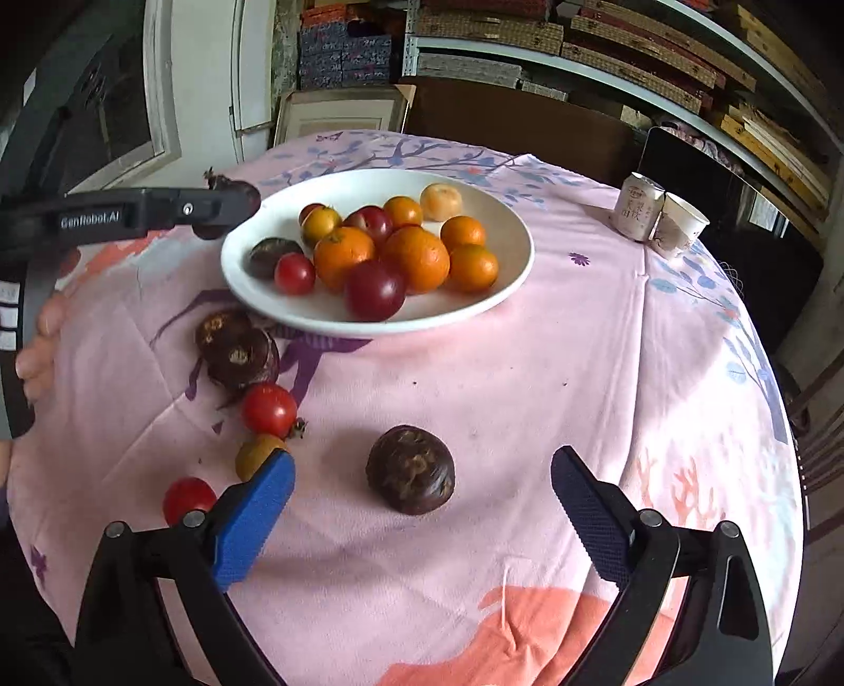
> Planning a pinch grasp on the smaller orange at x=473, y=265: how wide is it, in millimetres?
32
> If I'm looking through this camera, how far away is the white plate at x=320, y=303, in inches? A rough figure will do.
8
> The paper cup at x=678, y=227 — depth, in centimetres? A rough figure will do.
30
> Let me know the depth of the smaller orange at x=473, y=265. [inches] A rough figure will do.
8
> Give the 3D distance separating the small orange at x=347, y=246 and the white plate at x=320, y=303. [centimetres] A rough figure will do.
4
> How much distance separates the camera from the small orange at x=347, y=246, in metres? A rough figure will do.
0.20
